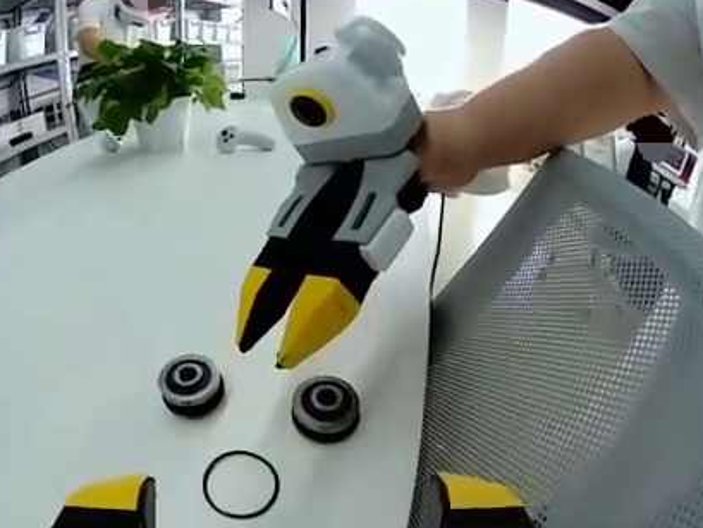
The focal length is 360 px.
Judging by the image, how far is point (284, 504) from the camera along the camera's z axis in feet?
0.54

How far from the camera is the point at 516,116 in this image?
240mm

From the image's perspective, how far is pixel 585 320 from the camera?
0.19 metres

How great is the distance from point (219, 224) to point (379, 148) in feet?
0.97

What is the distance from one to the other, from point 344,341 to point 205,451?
0.449 feet

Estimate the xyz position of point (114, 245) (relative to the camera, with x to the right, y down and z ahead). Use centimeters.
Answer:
(-28.6, -3.2, 37.7)

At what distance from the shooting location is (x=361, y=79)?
174 millimetres

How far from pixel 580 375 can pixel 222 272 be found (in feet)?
1.04

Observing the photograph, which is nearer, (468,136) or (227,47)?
(468,136)

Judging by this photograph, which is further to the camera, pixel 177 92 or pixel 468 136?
pixel 177 92

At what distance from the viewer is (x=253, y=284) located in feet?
0.66

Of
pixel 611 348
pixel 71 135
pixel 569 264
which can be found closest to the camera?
pixel 611 348

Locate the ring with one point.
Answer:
[239,487]

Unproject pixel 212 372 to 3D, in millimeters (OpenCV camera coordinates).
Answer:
(-89, 69, 215)

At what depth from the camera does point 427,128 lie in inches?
9.11

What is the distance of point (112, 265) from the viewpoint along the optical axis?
0.34 metres

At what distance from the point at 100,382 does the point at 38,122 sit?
2.67 metres

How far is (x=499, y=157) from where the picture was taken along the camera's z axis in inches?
10.23
